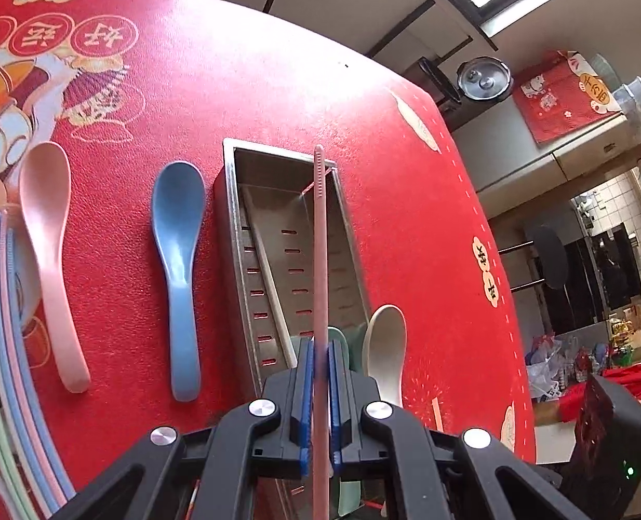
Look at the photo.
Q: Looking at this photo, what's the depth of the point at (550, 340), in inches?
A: 90 in
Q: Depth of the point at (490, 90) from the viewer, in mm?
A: 1158 mm
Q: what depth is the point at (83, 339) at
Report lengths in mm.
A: 140 mm
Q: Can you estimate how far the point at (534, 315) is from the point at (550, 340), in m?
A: 0.53 m
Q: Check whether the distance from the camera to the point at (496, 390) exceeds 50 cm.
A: no
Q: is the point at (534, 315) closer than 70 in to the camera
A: no
